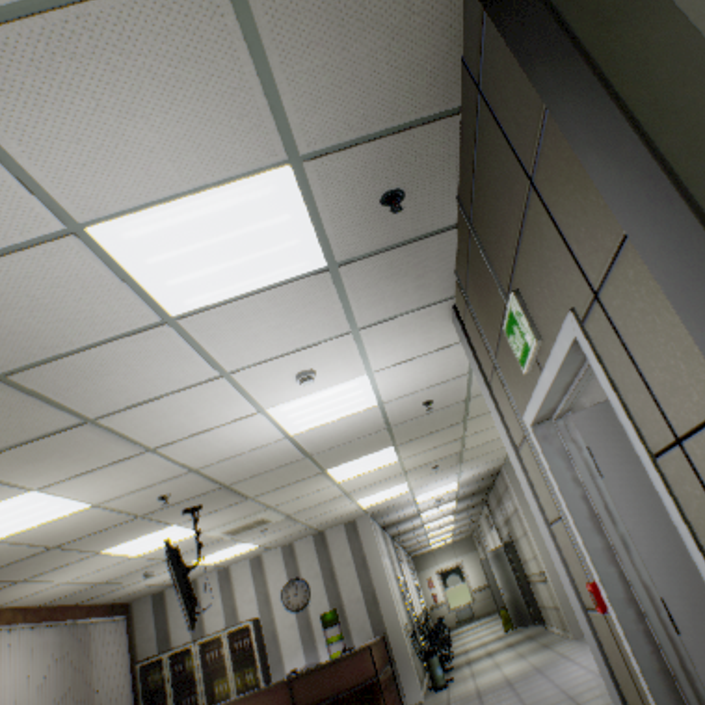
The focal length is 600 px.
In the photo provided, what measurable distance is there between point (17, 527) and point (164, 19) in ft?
19.0

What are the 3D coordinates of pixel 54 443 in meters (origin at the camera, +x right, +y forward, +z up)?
(-2.18, 4.72, -0.62)

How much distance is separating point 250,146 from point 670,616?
9.85 ft

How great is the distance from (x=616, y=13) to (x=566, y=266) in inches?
34.6

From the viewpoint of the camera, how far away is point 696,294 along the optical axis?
1.27 m

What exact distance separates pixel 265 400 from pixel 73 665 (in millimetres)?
7767

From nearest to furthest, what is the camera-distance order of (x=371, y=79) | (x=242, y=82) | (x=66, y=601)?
1. (x=242, y=82)
2. (x=371, y=79)
3. (x=66, y=601)

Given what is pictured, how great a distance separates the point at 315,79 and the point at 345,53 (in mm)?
158

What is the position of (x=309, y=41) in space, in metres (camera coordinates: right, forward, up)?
(-0.16, 2.06, 1.15)

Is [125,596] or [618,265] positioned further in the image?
[125,596]

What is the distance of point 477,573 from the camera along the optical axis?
28.9m

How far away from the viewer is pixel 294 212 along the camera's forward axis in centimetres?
298

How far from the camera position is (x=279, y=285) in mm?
3599

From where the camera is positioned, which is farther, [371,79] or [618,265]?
[371,79]

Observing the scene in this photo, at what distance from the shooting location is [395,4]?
2.01m

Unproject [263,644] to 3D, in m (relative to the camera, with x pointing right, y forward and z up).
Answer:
(-1.60, 12.23, -5.33)

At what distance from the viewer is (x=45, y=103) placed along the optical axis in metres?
2.03

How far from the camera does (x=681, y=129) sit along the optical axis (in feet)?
4.03

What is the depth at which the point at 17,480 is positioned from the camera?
5.18m

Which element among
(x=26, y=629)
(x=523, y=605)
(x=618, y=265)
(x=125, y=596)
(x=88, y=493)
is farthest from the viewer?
(x=523, y=605)

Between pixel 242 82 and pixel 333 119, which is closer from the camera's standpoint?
pixel 242 82

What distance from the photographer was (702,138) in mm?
1213

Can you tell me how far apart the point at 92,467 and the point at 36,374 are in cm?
193
